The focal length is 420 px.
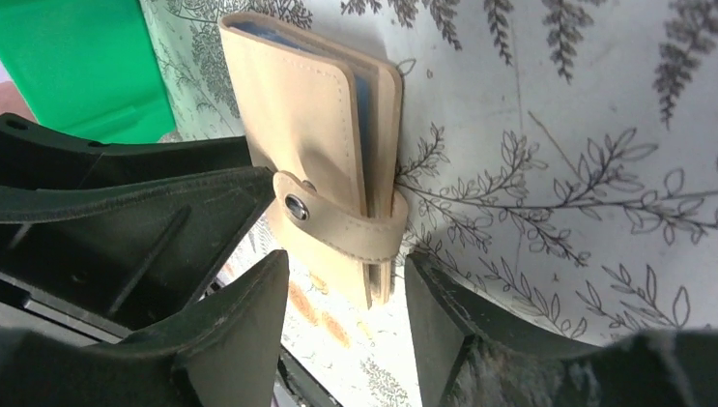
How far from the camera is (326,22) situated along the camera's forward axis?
0.126 metres

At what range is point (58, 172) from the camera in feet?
0.581

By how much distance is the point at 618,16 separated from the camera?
6.9 centimetres

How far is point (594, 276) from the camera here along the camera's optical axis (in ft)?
0.316

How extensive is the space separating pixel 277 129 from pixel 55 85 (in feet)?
0.590

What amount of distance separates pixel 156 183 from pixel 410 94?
0.098 m

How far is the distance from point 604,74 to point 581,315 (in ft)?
0.198

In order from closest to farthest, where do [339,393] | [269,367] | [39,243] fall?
1. [269,367]
2. [39,243]
3. [339,393]

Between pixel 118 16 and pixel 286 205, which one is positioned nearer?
pixel 286 205

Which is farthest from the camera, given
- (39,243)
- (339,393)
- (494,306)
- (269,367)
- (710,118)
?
(339,393)

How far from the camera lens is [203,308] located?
9.0 centimetres

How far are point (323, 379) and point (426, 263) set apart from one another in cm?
26.1

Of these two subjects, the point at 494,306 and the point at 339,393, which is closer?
the point at 494,306

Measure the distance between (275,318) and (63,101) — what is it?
0.716ft

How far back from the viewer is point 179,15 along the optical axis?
209mm

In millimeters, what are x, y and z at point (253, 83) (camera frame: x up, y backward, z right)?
(40, -140, -35)

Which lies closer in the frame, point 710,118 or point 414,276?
point 710,118

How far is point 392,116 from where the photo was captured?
117mm

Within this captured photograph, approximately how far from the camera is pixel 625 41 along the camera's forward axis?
0.229 feet

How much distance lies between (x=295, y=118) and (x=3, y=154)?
0.135 metres

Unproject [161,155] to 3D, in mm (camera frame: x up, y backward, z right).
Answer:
(21, -184, -88)

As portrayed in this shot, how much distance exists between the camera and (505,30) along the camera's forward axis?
0.085 metres

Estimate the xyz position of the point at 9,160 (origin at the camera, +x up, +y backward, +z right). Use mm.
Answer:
(18, -172, -148)
